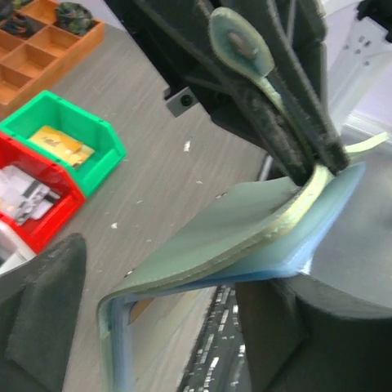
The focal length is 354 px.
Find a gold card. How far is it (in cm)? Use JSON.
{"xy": [57, 144], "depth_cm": 64.3}
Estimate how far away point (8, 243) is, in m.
0.50
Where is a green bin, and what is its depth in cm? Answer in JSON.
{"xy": [86, 122], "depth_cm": 61.9}
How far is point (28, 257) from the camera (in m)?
0.50
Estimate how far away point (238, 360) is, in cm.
49.9
